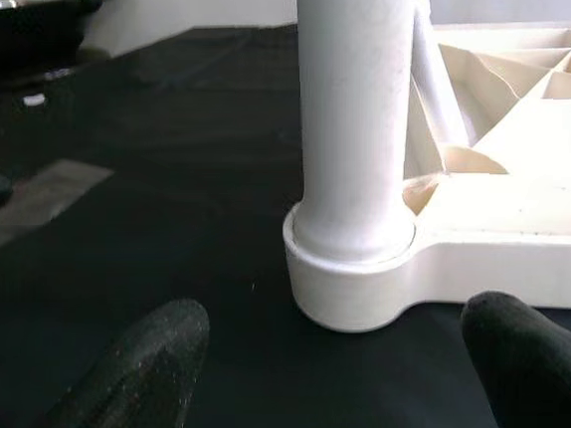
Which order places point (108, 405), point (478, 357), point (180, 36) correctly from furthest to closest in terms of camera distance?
point (180, 36)
point (478, 357)
point (108, 405)

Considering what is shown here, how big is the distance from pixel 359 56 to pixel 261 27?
0.725 m

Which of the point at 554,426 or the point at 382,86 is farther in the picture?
the point at 382,86

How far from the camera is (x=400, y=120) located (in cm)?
14.0

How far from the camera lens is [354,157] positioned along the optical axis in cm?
14.2

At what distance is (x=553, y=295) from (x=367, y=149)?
112mm

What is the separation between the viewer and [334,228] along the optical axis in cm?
15.9

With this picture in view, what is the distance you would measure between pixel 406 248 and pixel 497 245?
0.126 ft

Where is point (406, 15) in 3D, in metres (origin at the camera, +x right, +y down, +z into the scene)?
(0.037, -0.060, 0.120)

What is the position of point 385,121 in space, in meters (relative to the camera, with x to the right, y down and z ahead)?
(0.034, -0.031, 0.136)

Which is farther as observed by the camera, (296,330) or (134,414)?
(296,330)

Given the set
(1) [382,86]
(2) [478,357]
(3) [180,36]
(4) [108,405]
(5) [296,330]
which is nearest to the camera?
(4) [108,405]

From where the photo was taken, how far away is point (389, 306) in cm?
17.1

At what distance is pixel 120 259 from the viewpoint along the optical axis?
0.806ft

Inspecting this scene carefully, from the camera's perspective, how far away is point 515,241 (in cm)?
16.1

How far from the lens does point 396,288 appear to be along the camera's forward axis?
0.541 feet

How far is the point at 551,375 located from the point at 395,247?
0.091 metres

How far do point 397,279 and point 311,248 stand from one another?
3.7 cm

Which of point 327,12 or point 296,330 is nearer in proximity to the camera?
point 327,12

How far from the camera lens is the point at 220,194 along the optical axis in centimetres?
29.8

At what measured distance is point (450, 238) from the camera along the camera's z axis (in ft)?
0.543

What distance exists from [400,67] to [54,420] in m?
0.125

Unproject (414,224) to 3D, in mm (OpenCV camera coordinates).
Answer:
(55, 4, 169)
